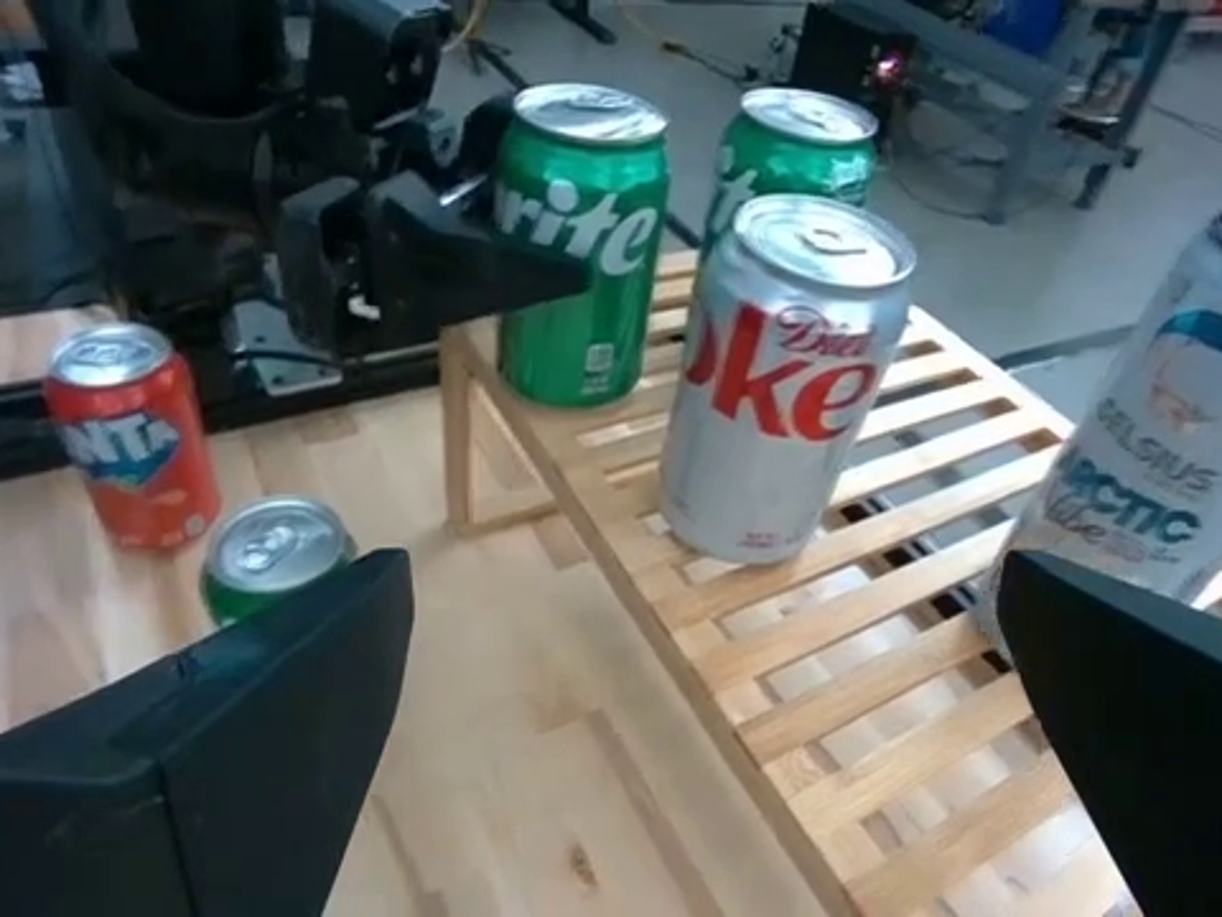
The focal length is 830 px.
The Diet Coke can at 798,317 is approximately 6.1 centimetres in width.
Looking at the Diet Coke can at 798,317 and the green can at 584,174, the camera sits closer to the Diet Coke can.
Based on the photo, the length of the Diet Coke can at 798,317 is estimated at 12.5 centimetres.
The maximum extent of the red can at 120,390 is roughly 12.6 centimetres.
